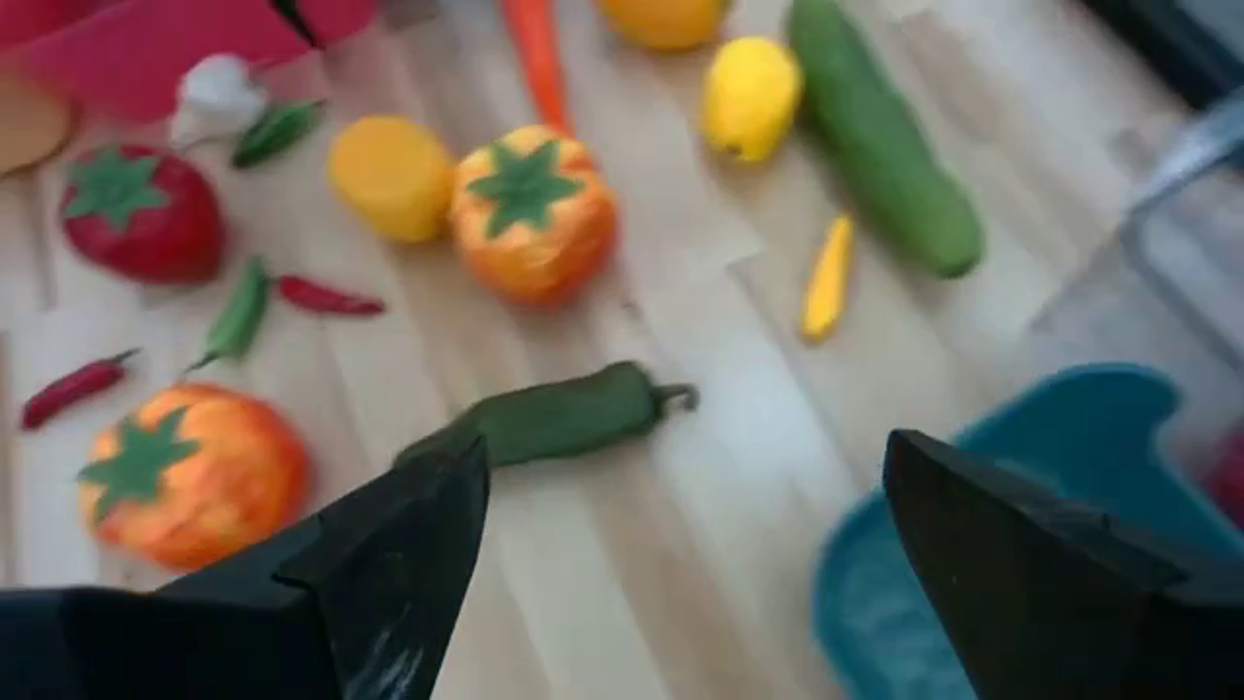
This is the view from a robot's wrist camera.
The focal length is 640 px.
Which would survive longer if the image were gradually cropped from the right: the dark green pepper seen at <547, 420> or the yellow squash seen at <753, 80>?
Answer:
the dark green pepper
Does a tool sliding straight from the dark green pepper seen at <547, 420> to the yellow squash move toward the image's left edge?
Answer:
no
In a coordinate system for this image where y increases upward, would the red tomato seen at <140, 212> get a lower y value than the yellow squash?
Answer:
yes
Is a rightward sweep from the image centre the one that risks meeting the red tomato seen at <140, 212>?
Answer:
no
